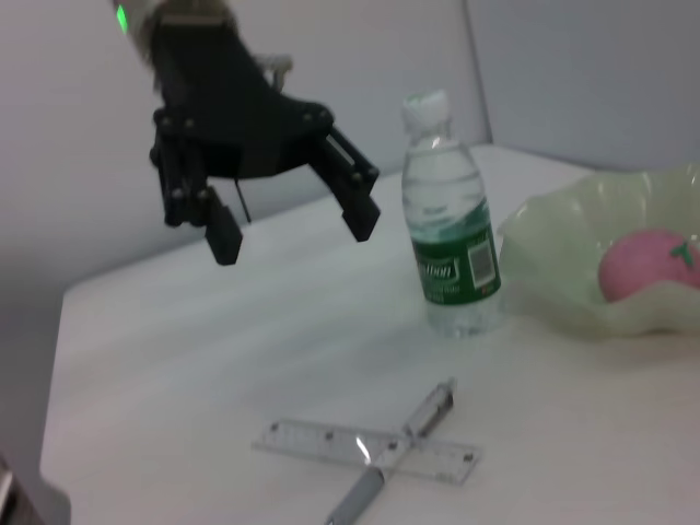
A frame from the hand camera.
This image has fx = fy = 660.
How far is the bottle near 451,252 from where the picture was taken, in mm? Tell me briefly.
The camera is separated from the bottle near 451,252 by 459 millimeters.
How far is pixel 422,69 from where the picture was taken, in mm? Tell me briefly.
The camera is separated from pixel 422,69 by 886 millimeters.
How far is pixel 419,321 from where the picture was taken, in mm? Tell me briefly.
The camera is separated from pixel 419,321 by 529 millimeters.
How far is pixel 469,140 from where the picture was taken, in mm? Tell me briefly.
The camera is separated from pixel 469,140 by 933 millimeters.
